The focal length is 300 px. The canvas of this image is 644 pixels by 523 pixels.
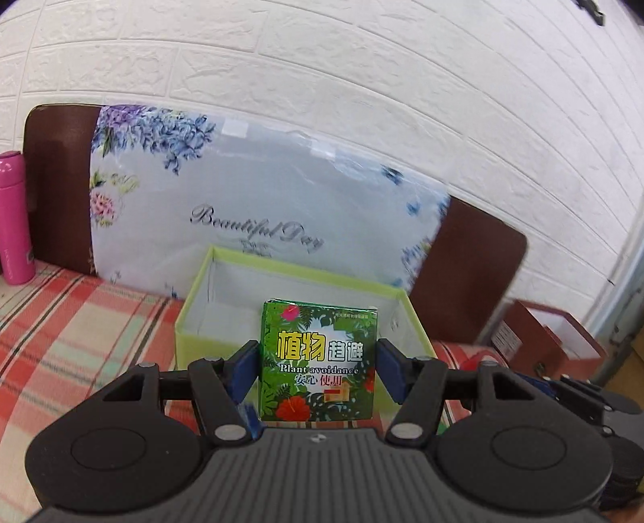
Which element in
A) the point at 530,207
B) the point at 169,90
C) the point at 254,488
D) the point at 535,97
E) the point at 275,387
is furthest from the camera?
the point at 530,207

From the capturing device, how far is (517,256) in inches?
17.59

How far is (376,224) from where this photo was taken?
38.8 cm

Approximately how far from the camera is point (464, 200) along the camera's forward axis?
0.408m

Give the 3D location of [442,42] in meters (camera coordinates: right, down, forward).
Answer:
(0.166, -0.308, 0.286)

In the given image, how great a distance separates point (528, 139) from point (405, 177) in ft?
0.816

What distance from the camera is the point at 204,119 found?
0.299 metres

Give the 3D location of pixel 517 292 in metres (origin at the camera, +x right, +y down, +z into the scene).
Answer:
(0.413, 0.043, 0.521)

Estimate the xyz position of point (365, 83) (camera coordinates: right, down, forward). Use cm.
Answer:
(5.9, -23.4, 31.6)

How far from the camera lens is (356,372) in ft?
0.456

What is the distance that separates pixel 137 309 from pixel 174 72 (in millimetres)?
314

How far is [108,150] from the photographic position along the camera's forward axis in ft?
0.944

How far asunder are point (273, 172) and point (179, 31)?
0.761ft

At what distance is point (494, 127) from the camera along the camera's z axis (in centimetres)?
35.3

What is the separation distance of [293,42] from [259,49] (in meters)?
0.042

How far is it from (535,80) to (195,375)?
0.566 metres

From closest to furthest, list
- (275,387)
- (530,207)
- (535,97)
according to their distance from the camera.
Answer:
(275,387) < (535,97) < (530,207)

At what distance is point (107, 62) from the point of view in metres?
0.247

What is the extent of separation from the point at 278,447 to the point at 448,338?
53.4 cm

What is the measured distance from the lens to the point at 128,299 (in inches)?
14.16

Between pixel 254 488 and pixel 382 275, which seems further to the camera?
pixel 382 275

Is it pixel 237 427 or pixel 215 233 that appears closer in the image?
pixel 237 427

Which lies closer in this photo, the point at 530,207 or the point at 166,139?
the point at 166,139
